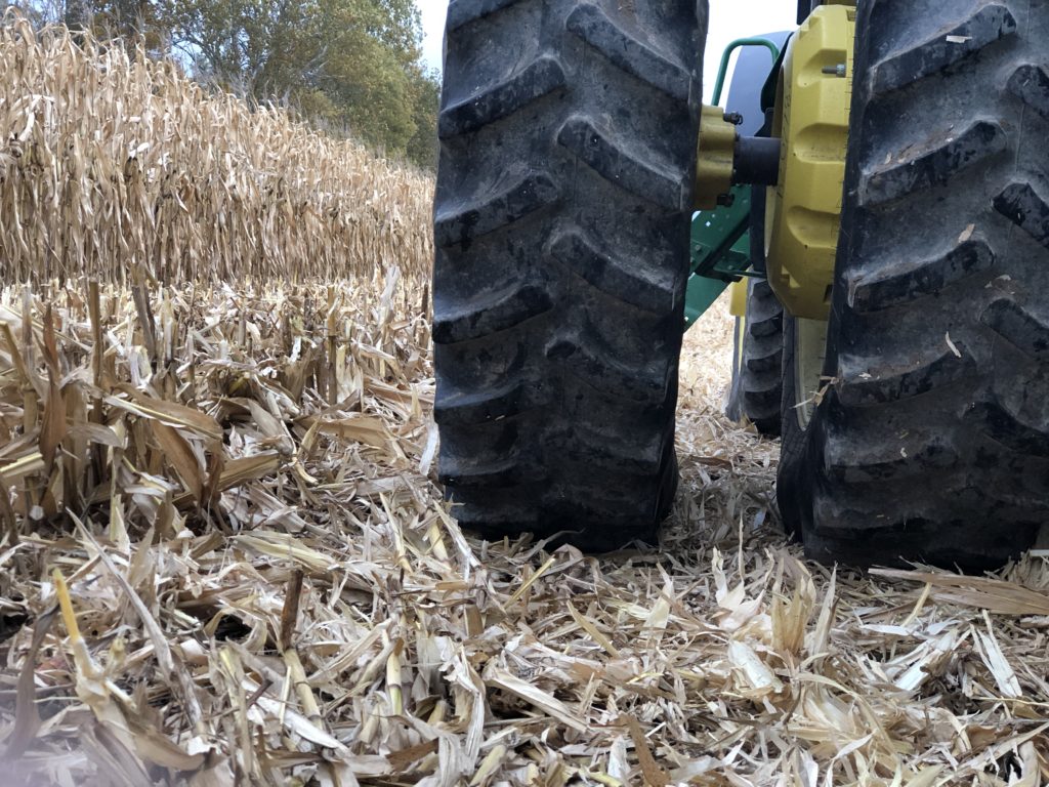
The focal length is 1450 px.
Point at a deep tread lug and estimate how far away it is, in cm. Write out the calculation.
Position in the image: (931, 163)
Edges: (859, 195), (1004, 131)
Apparent size = sqrt((1004 - 859)^2 + (195 - 131)^2) = 158 px
Actual size: about 27.0 cm
Depth = focal length * actual size / apparent size = 1450 * 27.0 / 158 = 247.8 cm
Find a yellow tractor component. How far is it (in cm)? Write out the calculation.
Position in the image: (713, 159)
Edges: (709, 209), (718, 107)
Apparent size = sqrt((718 - 709)^2 + (209 - 107)^2) = 102 px
Actual size: about 19.7 cm
Depth = focal length * actual size / apparent size = 1450 * 19.7 / 102 = 280.0 cm
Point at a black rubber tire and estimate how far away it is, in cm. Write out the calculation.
Position in the image: (758, 342)
Edges: (758, 187), (758, 432)
Apparent size = 432 - 187 = 245 px
Actual size: about 79.6 cm
Depth = focal length * actual size / apparent size = 1450 * 79.6 / 245 = 471.1 cm
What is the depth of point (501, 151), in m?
2.624
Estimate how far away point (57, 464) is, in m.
2.695
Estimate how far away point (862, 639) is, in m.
2.564
